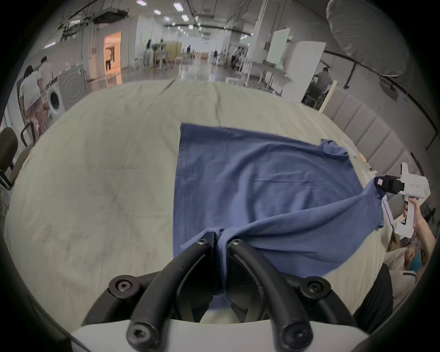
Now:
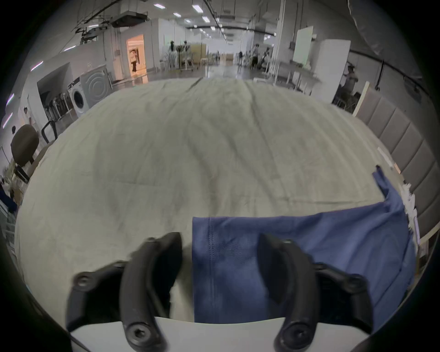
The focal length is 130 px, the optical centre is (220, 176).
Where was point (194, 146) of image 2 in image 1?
[167, 140]
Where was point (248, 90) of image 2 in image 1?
[215, 92]
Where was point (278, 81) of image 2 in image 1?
[250, 80]
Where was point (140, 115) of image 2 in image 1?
[120, 116]
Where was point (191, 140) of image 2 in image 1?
[165, 136]
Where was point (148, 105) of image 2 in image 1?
[126, 106]
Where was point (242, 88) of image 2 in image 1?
[210, 90]
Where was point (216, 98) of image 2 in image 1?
[186, 100]
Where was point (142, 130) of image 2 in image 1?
[124, 129]
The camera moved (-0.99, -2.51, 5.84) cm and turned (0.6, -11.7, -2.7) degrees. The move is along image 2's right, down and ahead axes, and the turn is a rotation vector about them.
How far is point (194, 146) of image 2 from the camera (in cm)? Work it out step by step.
Match in image 1: (167, 140)
Lens distortion: small
With the camera's turn undone = (167, 140) rotated by (-0.6, 11.7, 2.7) degrees = (198, 142)
Parallax in x = 198 − 194 = 4 px, too small to triangulate
Depth ≈ 18.6 cm
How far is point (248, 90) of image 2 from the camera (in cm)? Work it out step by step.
Match in image 1: (215, 92)
Lens distortion: too large to triangulate
Depth ≈ 41.3 cm
